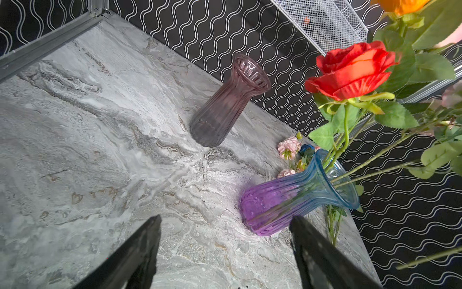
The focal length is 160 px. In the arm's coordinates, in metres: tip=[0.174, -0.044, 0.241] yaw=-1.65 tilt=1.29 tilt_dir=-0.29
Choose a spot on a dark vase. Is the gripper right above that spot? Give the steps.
Dark vase: pixel (225, 105)
Spot straight below the gripper: (136, 270)
Gap right in the image: about 0.058 m
Gap up in the image: about 0.262 m
Image right, in the arm's axes = (cos(yaw), sin(yaw)) = (cos(-1.65), sin(-1.65)) = (-0.079, -0.997)
Image up, in the arm's axes = (-sin(yaw), cos(yaw)) = (0.997, -0.079)
Move = gap right * image right + gap up * image up = 0.058 * (-0.079, -0.997) + 0.262 * (0.997, -0.079) = (0.257, -0.079) m
New position = tip + move = (0.174, -0.044) + (0.257, -0.079) = (0.431, -0.123) m
Length of the move = sqrt(0.257^2 + (-0.079)^2) = 0.269 m
Lined up (within 0.02 m)? 0.269 >= 0.02, so no
